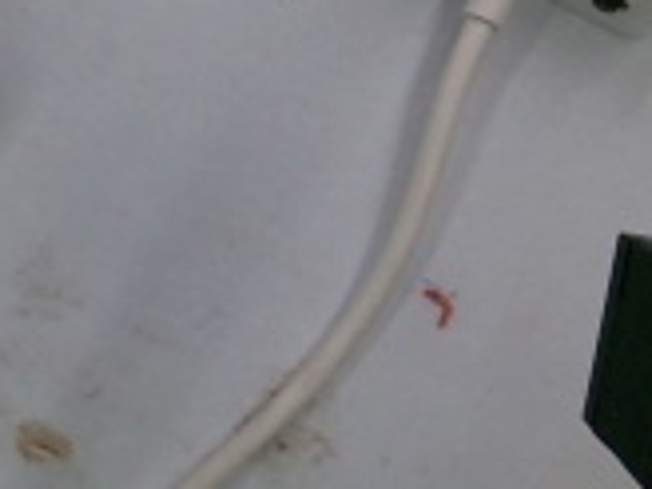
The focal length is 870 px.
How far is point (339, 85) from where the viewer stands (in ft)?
0.75

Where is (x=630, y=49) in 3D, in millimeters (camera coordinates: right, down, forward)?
(75, -49, 239)

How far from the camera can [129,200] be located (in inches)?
8.81

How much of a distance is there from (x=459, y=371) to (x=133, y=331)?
0.286ft

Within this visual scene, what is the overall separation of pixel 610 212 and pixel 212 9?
0.12 metres

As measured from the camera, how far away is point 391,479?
23.9cm

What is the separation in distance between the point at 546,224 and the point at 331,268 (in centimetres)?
5.7

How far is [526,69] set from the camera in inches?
9.28

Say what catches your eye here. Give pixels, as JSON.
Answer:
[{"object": "cord", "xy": [351, 327]}]

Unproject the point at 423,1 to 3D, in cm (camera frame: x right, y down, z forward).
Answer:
(2.4, -6.2, 23.1)

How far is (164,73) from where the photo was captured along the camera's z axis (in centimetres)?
22.3

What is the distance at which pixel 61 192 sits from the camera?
22.1 centimetres

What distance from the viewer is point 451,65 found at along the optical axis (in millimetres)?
221

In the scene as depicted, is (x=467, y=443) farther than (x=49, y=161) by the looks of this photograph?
Yes

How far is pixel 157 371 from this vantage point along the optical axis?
0.23 m

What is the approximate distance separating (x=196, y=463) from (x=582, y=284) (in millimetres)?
112
